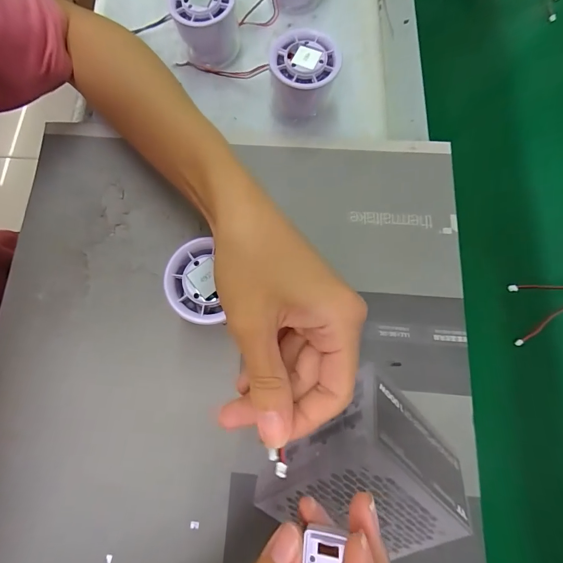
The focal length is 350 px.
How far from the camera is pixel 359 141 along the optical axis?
31.4 centimetres

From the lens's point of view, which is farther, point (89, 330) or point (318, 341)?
point (89, 330)

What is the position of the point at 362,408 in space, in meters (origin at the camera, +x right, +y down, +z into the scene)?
(0.057, 0.090, 0.271)

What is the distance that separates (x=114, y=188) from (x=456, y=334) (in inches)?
11.89

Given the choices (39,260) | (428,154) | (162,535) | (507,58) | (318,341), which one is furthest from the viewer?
(507,58)

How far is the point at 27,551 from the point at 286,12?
50.6 cm

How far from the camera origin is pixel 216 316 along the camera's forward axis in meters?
0.230

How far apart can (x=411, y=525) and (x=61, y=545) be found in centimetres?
23.6

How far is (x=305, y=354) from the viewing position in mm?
197

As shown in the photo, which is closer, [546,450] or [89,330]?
[89,330]

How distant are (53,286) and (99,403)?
0.328 ft

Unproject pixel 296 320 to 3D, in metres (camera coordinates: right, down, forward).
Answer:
(0.006, 0.018, 0.175)

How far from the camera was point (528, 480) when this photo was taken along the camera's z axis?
34.3 centimetres

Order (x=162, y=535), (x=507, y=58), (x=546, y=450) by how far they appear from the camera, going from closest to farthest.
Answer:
(x=162, y=535) < (x=546, y=450) < (x=507, y=58)

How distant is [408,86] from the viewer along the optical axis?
0.343 m

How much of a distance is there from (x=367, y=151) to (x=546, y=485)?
0.324m

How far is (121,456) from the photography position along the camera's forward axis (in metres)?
0.262

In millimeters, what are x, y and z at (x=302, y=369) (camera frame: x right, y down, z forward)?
(10, 46, 195)

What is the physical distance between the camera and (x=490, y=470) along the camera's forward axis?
0.356m

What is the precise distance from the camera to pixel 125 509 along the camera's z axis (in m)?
0.253

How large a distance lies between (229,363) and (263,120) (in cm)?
21.8

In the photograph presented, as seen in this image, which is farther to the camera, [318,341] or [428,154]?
[428,154]

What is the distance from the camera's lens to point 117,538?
0.814 feet
